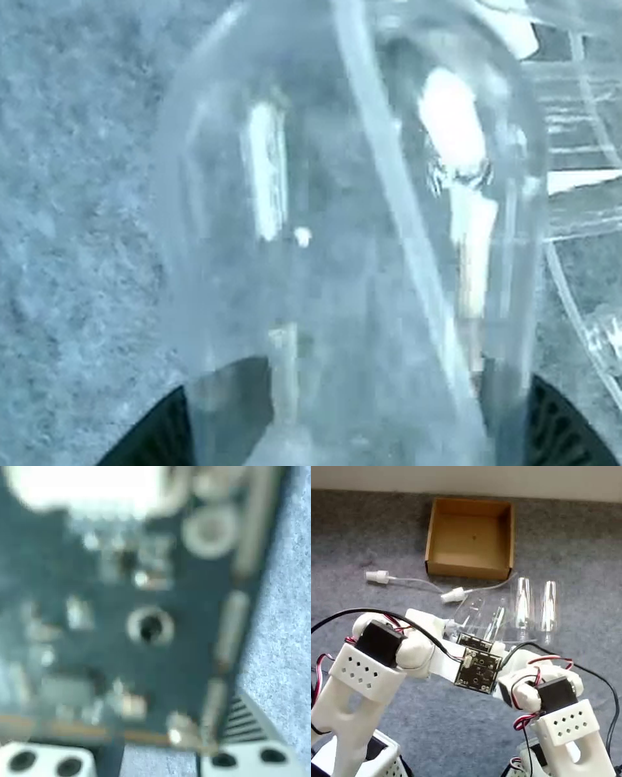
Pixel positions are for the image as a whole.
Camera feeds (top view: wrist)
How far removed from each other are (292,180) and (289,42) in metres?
0.031

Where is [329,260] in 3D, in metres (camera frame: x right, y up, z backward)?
(0.004, -0.006, -0.154)

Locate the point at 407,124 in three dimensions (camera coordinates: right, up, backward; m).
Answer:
(0.021, 0.024, -0.162)

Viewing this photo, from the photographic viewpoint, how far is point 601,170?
0.211 meters

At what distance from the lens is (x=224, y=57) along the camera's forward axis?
0.560ft

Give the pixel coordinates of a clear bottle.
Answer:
(350, 220)

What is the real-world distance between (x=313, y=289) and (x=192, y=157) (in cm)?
4.1

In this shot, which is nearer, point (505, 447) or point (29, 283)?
point (505, 447)

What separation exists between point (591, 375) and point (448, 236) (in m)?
0.085

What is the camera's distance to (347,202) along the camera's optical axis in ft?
0.513

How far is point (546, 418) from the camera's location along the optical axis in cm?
10.6

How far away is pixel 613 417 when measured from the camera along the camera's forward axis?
22.0 centimetres

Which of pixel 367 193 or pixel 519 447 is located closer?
pixel 519 447

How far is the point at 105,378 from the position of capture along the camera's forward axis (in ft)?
0.615

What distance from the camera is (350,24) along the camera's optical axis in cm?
16.2

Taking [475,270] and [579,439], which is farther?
[475,270]

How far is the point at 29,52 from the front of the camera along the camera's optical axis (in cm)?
17.6

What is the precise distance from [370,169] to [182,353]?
0.070 m
